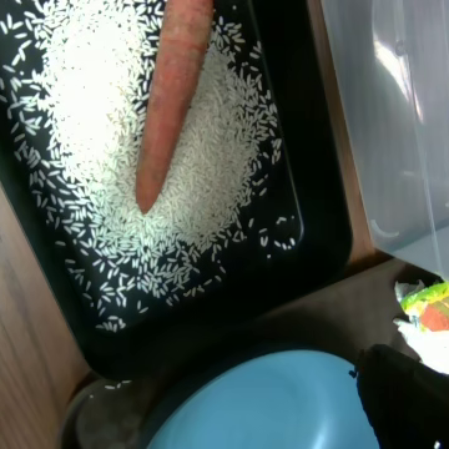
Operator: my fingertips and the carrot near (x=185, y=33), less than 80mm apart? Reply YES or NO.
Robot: NO
